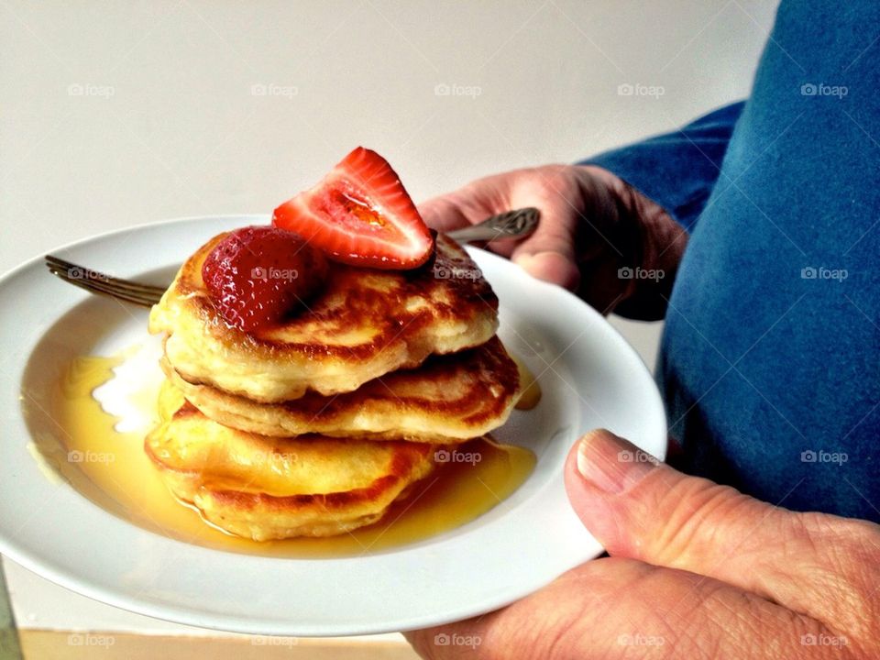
What's the 3D distance the surface at (706, 310) to the golden brown pancake at (386, 402)?
A. 5.5 inches B. 8.5 inches
A
Estimate the distance from the camera to the silver fork.
A. 50.7 inches B. 29.8 inches C. 86.2 inches D. 17.5 inches
D
distance camera the golden brown pancake at (386, 402)
A. 3.5 inches B. 7.3 inches C. 15.1 inches
C
Camera distance of the whole strawberry at (261, 275)?
A. 14.6 inches B. 30.9 inches
A
The surface at (325, 383) nearer to the lens than the surface at (794, 214)?
A. No B. Yes
B
Along the viewing direction, how far away is the sliced strawberry at (360, 216)?
A. 15.9 inches B. 31.4 inches
A
Which sits further from the lens, the surface at (706, 310) or the surface at (353, 433)?
A. the surface at (353, 433) B. the surface at (706, 310)
B
Give an estimate of the distance between the whole strawberry at (261, 275) and the sliced strawberry at (360, 216).
A. 1.3 inches B. 1.9 inches C. 0.9 inches
B
